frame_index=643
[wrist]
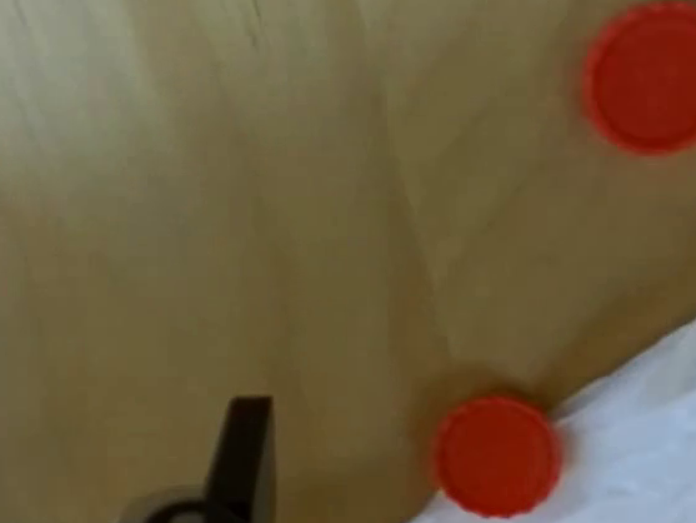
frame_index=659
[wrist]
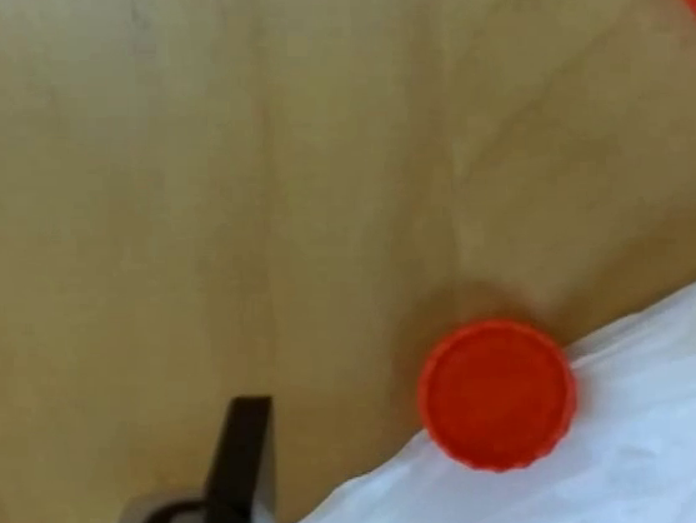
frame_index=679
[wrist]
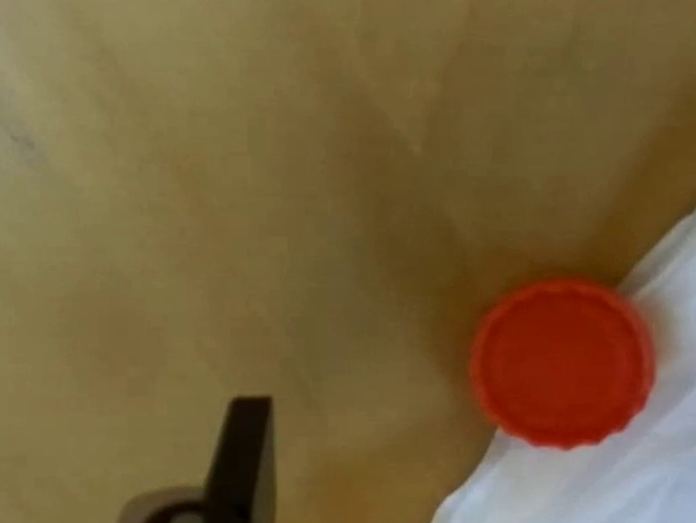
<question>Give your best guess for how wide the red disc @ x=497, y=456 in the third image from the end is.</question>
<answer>About 32 mm.</answer>
